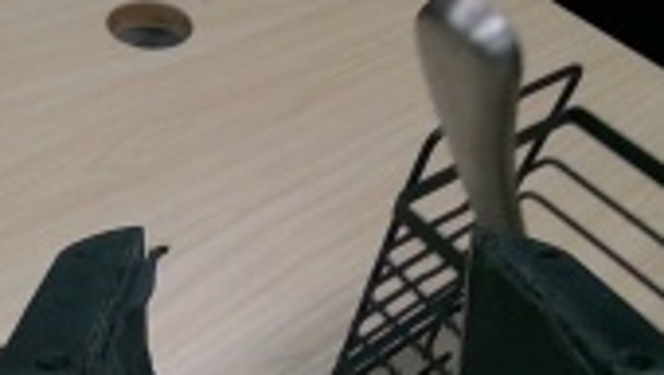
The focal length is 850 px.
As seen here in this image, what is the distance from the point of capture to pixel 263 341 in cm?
34.1

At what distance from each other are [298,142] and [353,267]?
8.5cm

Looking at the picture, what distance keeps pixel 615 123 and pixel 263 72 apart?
198 millimetres

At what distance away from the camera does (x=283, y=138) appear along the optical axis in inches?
17.17

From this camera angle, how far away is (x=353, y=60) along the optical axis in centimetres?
49.7

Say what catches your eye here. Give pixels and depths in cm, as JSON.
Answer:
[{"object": "metal utensil handle", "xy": [474, 83], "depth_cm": 12.8}]

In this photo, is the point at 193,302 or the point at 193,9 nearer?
the point at 193,302

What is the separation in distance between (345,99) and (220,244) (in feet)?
0.431

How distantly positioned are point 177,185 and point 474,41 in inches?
11.53

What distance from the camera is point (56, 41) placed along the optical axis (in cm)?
46.2

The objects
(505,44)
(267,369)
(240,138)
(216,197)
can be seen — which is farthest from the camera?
(240,138)

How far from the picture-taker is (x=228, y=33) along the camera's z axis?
0.494 m

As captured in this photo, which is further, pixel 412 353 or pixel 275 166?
pixel 275 166

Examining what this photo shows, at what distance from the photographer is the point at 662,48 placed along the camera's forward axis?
1.323 metres

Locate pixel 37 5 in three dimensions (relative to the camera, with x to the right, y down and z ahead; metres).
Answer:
(-0.171, -0.105, 0.483)

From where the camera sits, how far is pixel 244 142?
427 mm

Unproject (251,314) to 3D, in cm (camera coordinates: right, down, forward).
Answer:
(-3.4, 5.3, 35.0)

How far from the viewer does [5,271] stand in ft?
1.117
